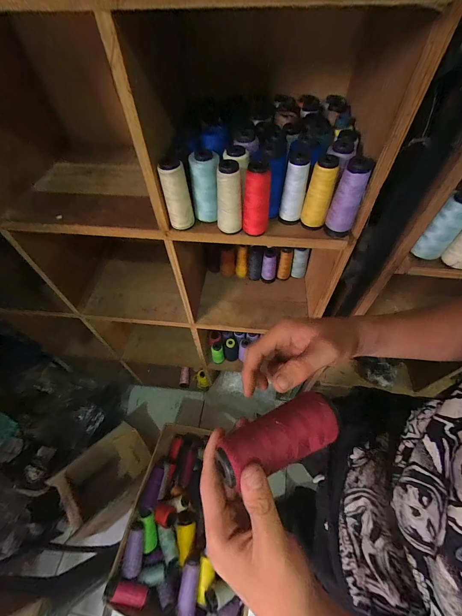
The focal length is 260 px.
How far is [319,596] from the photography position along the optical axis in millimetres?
190

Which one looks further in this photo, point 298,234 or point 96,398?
point 96,398

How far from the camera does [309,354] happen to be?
226 millimetres

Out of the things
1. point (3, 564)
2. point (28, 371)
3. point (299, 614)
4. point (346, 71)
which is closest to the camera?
point (299, 614)

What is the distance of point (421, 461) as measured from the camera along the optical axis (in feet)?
0.759

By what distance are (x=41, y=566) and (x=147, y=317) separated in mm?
790

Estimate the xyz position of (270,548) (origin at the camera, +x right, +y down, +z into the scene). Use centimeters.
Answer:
(2.7, 16.5, 17.6)

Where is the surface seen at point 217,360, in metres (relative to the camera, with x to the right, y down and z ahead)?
(-0.051, 0.191, 0.942)

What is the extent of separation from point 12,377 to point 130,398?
1.576 feet

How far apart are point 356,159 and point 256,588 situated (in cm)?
46.2

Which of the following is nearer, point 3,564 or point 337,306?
point 337,306

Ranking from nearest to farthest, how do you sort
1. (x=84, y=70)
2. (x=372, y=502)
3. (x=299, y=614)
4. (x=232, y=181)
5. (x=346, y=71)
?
1. (x=299, y=614)
2. (x=372, y=502)
3. (x=232, y=181)
4. (x=346, y=71)
5. (x=84, y=70)

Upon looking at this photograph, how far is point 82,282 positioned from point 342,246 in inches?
28.04

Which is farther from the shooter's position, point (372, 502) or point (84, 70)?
point (84, 70)

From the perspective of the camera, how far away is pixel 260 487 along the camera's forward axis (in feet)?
0.612

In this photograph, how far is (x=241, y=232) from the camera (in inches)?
17.91

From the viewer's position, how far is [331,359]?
224 mm

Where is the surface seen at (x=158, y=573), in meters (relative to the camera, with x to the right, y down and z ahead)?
(-0.206, 0.755, 0.733)

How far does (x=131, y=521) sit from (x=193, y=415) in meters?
0.473

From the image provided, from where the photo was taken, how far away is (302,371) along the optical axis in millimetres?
218

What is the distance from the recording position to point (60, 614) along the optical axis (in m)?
0.583

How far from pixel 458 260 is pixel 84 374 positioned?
1.357 meters

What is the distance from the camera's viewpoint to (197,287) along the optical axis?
0.802m
